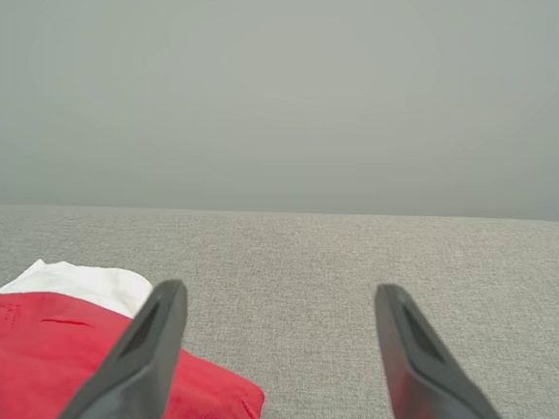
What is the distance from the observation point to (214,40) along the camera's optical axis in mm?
607

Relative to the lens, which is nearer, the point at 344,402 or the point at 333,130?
the point at 344,402

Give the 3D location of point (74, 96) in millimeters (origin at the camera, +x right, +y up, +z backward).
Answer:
(-282, 156, -657)

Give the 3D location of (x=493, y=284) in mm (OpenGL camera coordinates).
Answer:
(171, -60, -380)

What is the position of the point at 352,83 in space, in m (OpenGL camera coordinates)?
(0.093, 0.159, -0.623)

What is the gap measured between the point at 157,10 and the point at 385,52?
11.13 inches

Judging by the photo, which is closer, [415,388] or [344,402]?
[415,388]

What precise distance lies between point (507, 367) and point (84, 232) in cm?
36.1

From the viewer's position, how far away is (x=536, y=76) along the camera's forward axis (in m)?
0.603

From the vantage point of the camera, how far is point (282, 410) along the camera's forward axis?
0.264 metres

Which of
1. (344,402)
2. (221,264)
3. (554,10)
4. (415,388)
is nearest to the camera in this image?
(415,388)

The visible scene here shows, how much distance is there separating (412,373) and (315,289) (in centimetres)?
28.3

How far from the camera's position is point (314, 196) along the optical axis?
0.707m

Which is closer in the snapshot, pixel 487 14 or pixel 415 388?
pixel 415 388

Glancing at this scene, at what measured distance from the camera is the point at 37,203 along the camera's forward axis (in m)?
0.749

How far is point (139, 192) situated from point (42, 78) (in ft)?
0.663

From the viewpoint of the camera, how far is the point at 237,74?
0.626 meters

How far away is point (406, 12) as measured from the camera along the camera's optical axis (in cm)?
57.6

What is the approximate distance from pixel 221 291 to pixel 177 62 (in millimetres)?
378

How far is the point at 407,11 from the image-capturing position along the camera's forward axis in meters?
0.576

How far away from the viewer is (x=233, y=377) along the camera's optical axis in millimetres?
238

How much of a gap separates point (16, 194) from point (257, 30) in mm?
459

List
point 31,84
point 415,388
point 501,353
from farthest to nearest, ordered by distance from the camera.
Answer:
point 31,84 → point 501,353 → point 415,388
